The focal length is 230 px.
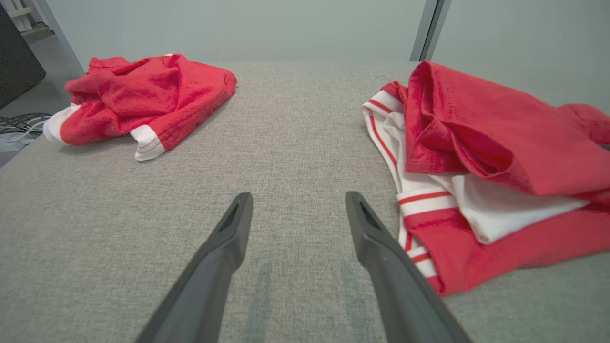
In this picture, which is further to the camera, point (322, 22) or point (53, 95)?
point (53, 95)

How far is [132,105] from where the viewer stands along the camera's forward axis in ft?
0.647

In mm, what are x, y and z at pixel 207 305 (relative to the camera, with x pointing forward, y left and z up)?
(63, 27, -34)

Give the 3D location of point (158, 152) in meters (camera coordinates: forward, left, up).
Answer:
(0.196, 0.124, 0.026)

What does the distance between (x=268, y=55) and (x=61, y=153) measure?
55.6cm

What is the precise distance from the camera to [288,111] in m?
0.243

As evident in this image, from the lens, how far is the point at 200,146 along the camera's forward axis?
0.206 m

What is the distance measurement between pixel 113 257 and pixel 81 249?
2.6 cm

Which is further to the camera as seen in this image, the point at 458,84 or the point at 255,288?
the point at 458,84

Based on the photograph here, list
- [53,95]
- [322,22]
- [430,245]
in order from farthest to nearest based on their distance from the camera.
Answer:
1. [53,95]
2. [322,22]
3. [430,245]

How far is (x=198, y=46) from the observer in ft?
2.046

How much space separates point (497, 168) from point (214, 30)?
2.306 ft

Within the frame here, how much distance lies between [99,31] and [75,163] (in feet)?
2.131

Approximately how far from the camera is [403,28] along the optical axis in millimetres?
592

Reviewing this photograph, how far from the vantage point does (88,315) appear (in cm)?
12.1

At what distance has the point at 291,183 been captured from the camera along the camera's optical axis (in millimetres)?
176

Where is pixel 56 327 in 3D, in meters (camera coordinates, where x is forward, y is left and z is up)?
(0.118, 0.136, -0.079)

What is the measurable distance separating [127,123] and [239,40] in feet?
1.731

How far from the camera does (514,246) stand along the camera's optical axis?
0.127 meters

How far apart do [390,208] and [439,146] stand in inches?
2.05

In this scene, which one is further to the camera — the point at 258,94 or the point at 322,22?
the point at 322,22

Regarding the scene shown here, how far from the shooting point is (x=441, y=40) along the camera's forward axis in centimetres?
61.5

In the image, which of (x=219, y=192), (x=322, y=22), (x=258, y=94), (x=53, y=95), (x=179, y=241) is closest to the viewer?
(x=179, y=241)
